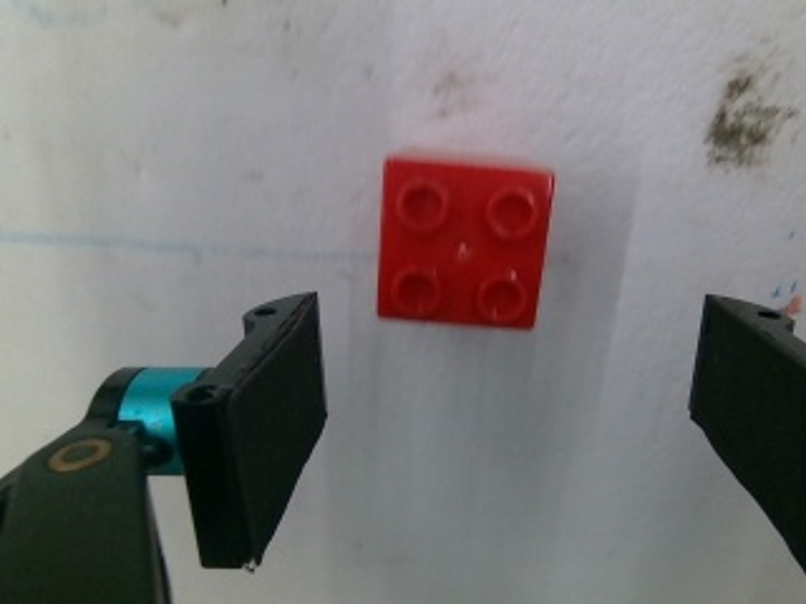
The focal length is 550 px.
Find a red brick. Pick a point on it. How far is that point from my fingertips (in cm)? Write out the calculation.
Where the fingertips would meet: at (505, 333), depth ≈ 11.2 cm
Red brick: at (464, 260), depth ≈ 10.8 cm
Forward = object depth - fingertip depth = 10.8 - 11.2 = -0.4 cm
Right of the fingertips ≈ -0.8 cm
Down from the fingertips ≈ -1.5 cm
Distance = √(forward² + right² + down²) = √((-0.4)² + (-0.8)² + (-1.5)²) = 1.7 cm
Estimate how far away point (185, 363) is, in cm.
15.0
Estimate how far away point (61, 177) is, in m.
0.136
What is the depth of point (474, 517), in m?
0.168
